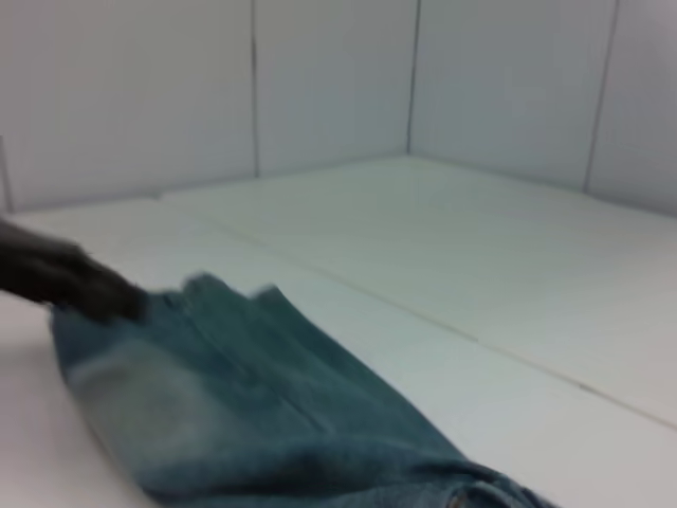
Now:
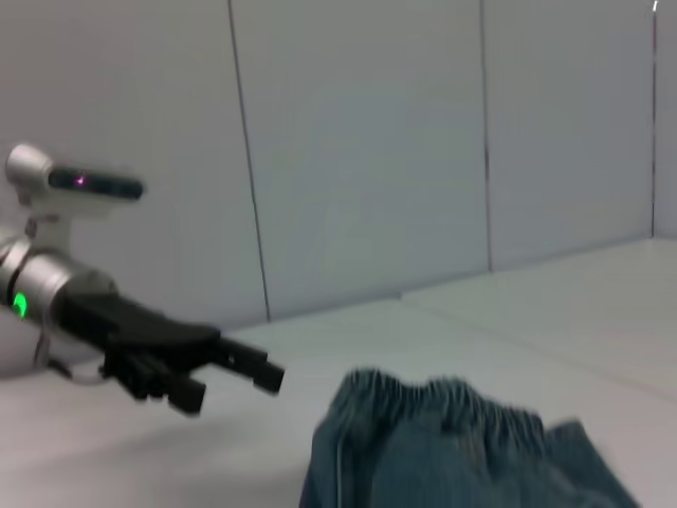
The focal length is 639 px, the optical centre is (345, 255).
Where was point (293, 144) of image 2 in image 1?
[39, 22]
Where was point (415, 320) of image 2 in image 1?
[170, 217]
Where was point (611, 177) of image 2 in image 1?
[374, 95]
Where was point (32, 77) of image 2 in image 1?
out of view
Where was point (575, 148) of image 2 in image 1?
[342, 64]
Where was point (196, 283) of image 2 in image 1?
out of view
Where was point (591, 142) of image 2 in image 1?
[357, 59]
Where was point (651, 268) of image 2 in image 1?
[396, 181]
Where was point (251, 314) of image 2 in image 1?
out of view
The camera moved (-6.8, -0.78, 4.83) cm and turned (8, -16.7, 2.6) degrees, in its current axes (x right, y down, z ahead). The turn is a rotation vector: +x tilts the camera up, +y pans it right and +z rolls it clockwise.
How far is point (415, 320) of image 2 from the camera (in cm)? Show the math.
Same point in image 1: (170, 217)
Lens distortion: small
Corrected for the turn = (170, 217) rotated by (-8, 16.7, -2.6) degrees = (361, 310)
Shift in x = 361 - 415 = -54 px
Pixels from centre = 361 - 345 = 16 px
Depth = (focal length * move right - pixels from centre * move ahead) / shift = (639 * (-6.8) - 16 * 4.83) / (-54) = (-4345.2 - 77.28) / (-54) = -4422.48 / (-54) = 81.9 cm
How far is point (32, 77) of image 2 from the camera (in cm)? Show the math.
Same point in image 1: out of view, so can't triangulate
Depth ≈ 70.9 cm
